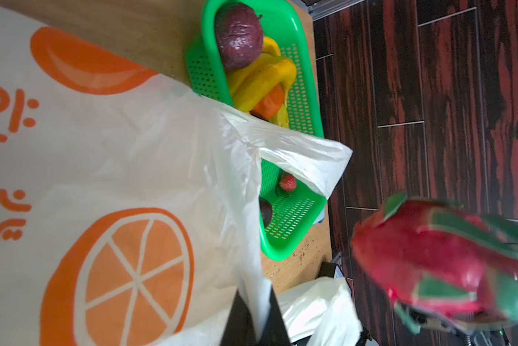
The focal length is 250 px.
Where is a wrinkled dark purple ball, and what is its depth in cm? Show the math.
Location: (238, 27)
Endpoints: (216, 42), (262, 29)
Size in the image = sqrt((262 - 216)^2 + (42 - 29)^2) = 48 px
Physical size: about 6.0 cm
Depth = focal length * physical size / size in the image = 250 * 6.0 / 48 = 31.2 cm
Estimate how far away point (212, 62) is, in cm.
29.3
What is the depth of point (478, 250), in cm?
19.4
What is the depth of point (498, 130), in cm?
54.6
